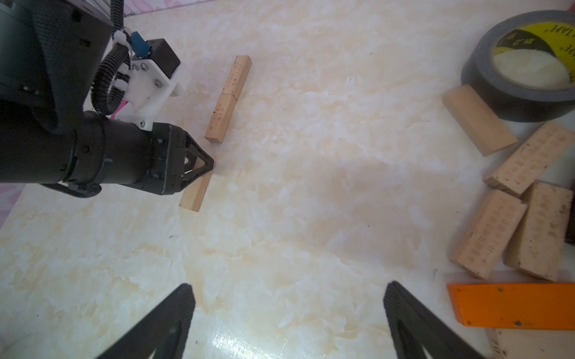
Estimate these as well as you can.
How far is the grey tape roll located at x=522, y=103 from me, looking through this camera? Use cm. Looks like 19.5 cm.
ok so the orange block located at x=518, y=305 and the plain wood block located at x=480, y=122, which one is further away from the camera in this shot The plain wood block, by depth.
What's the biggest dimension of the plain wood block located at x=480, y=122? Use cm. Around 7.7 cm, longest side.
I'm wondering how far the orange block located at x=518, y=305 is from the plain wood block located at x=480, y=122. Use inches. About 6.3 in.
